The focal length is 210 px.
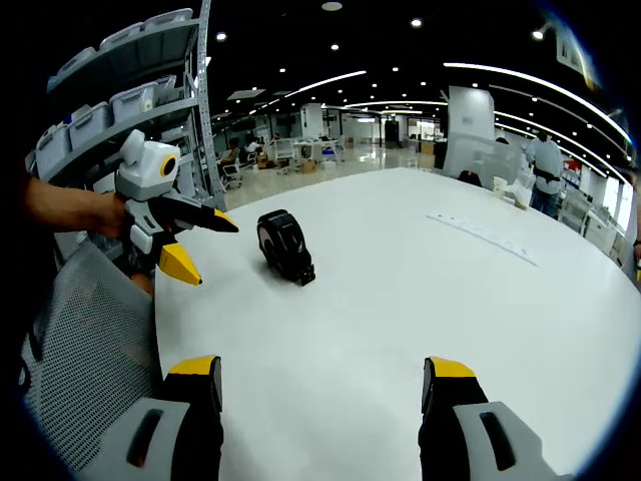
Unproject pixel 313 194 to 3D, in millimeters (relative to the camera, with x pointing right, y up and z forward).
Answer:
(-31, 188, 634)

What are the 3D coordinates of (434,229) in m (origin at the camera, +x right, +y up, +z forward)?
(0.230, 0.055, 0.400)

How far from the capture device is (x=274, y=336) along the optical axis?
21.7 cm

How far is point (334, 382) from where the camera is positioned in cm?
16.9

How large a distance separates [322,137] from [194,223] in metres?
5.60

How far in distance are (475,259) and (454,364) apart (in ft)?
0.99

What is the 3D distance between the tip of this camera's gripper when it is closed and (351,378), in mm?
71

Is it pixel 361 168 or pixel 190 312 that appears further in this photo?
pixel 361 168

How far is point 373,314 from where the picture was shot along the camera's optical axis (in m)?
0.23

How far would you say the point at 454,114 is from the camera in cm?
337.3

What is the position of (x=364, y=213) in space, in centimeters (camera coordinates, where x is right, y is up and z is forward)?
(9.3, 9.8, 47.9)

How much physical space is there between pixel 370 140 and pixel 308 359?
19.159 feet

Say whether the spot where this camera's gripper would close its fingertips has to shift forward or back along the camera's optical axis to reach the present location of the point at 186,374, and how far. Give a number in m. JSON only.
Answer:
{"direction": "back", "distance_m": 0.052}

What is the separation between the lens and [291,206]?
556mm

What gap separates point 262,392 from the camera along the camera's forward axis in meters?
0.16

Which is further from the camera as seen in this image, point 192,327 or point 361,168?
point 361,168

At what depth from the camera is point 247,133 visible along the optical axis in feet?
16.20

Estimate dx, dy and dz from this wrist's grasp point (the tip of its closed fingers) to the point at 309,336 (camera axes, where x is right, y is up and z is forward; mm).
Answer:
(-19, -24, 90)

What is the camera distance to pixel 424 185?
0.70 meters

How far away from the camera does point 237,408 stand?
0.14m

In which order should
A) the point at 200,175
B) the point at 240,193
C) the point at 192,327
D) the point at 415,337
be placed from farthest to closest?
1. the point at 240,193
2. the point at 200,175
3. the point at 192,327
4. the point at 415,337

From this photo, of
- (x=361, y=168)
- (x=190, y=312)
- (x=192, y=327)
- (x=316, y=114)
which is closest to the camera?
(x=192, y=327)

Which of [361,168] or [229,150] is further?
[229,150]

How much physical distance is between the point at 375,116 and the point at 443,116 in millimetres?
1911

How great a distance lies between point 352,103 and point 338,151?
1.81 meters

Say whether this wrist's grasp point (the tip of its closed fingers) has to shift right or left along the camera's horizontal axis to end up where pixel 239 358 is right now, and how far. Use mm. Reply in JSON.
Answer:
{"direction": "left", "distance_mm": 93}

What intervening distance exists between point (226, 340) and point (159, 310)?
0.15 meters
